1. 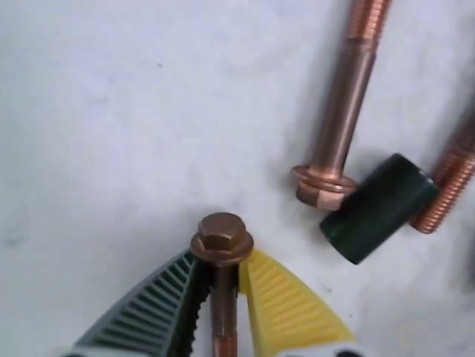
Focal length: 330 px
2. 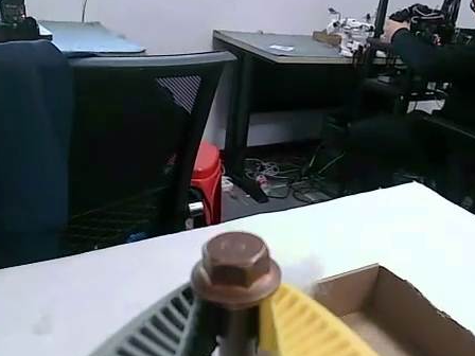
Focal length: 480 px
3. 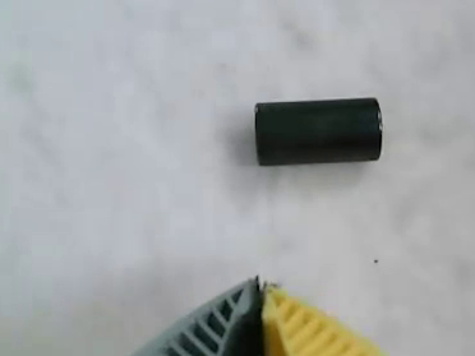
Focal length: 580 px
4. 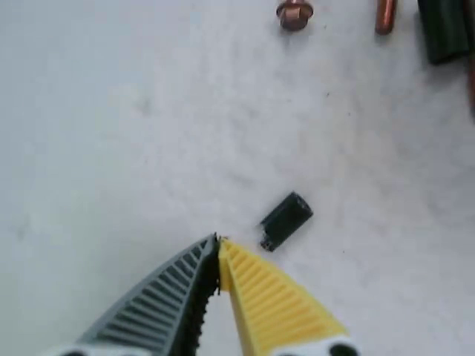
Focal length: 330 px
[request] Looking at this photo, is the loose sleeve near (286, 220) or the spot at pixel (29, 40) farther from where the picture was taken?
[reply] The spot at pixel (29, 40).
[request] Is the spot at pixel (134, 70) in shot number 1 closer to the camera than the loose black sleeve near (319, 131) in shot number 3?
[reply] Yes.
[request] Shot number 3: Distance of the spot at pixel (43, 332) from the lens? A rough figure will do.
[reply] Approx. 156 millimetres.
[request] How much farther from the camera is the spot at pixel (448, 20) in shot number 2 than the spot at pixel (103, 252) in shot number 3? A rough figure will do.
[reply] 1487 millimetres.
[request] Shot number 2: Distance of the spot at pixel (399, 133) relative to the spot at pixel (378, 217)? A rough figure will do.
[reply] Approx. 1087 millimetres.
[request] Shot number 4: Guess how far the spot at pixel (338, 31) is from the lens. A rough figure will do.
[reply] Approx. 189 millimetres.
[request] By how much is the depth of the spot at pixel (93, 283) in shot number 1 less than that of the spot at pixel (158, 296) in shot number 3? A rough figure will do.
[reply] 28 millimetres.
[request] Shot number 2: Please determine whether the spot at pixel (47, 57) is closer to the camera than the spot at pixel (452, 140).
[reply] Yes.
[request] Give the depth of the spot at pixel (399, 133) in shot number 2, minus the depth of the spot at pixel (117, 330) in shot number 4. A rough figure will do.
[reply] 1546 millimetres.
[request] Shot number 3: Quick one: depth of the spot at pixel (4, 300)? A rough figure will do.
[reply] Approx. 159 millimetres.
